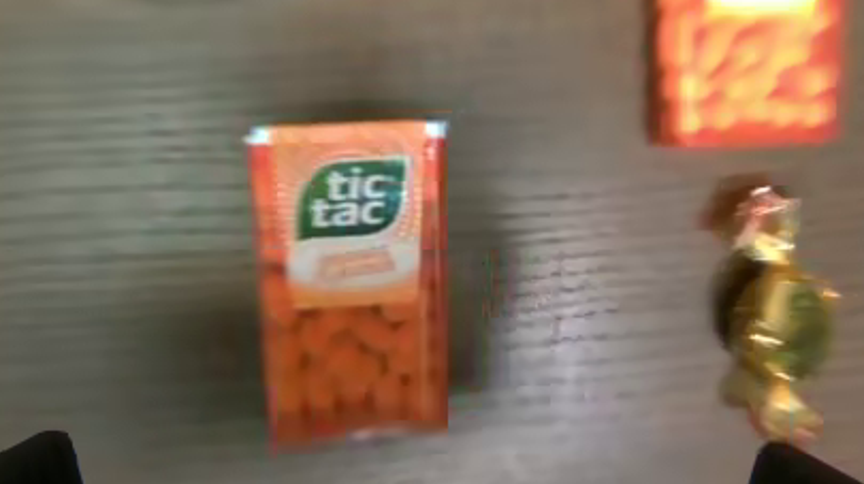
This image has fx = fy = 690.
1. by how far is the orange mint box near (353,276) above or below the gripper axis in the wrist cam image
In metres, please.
up 0.005 m
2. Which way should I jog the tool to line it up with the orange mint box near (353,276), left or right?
left
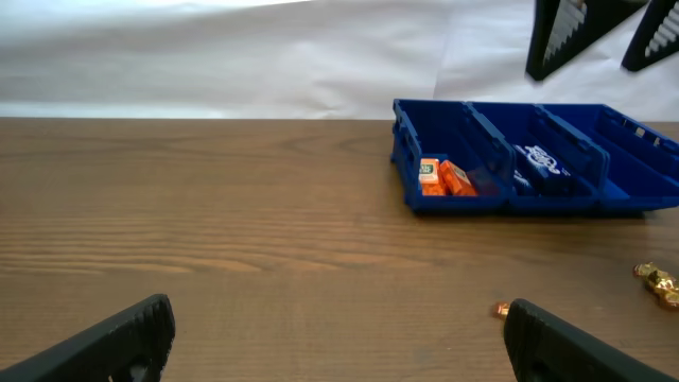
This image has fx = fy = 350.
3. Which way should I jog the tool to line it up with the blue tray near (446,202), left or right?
right
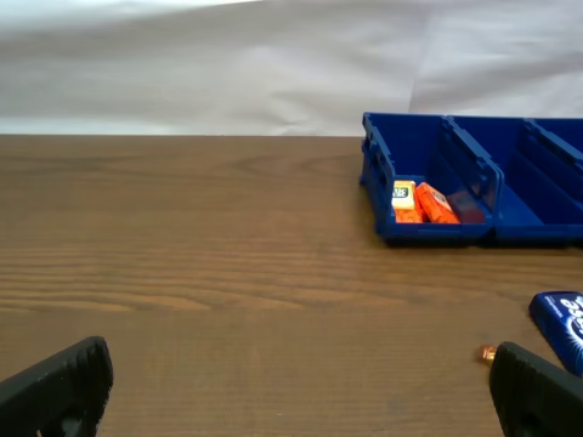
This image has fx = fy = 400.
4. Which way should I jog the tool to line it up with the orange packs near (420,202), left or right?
right
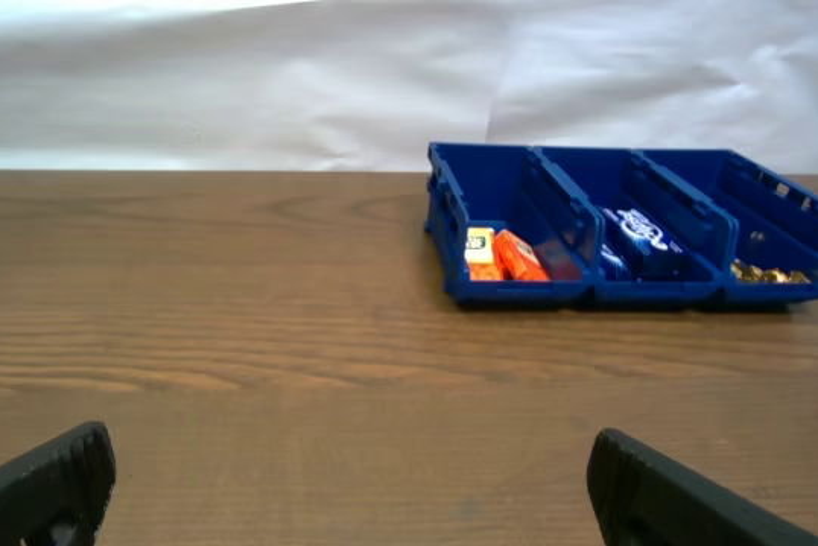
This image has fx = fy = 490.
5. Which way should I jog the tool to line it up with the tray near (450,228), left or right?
right
